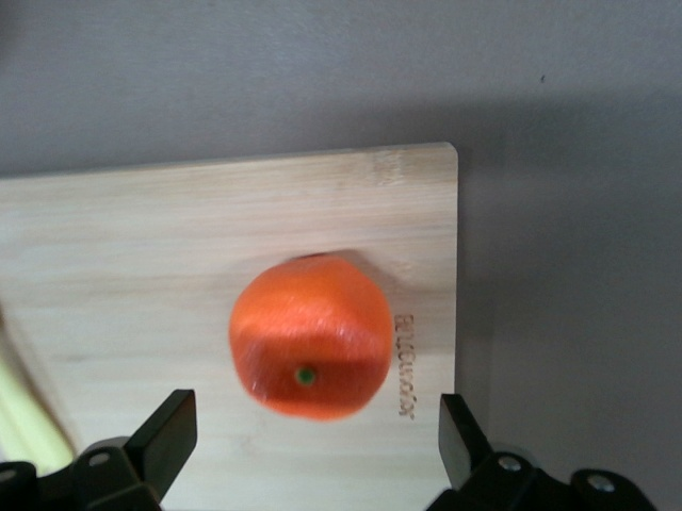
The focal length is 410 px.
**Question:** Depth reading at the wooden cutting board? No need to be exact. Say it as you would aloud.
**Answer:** two hundred nineteen millimetres

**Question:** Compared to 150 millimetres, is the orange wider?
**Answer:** no

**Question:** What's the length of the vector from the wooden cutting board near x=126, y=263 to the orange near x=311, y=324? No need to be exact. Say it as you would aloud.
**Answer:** one hundred twenty millimetres

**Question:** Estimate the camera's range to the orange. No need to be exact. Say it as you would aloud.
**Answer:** one hundred sixty-three millimetres

